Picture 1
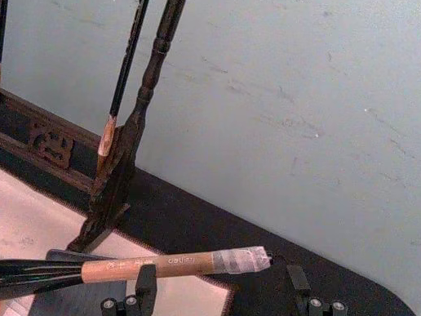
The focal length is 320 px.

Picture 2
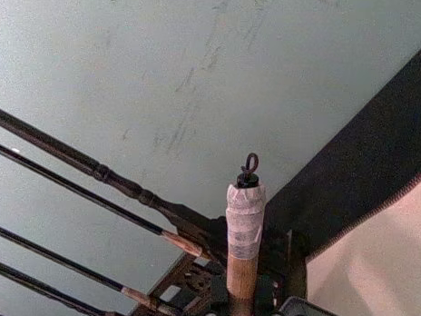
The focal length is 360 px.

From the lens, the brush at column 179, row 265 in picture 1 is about 19 centimeters away.
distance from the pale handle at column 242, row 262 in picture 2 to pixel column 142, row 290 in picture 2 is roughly 67 centimeters
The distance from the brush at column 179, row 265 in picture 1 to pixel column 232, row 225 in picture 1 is 26 centimeters.
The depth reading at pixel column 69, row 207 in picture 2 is 62 centimeters.
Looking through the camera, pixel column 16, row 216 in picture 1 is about 31 centimeters away.
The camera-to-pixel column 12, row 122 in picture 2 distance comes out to 27 centimeters.
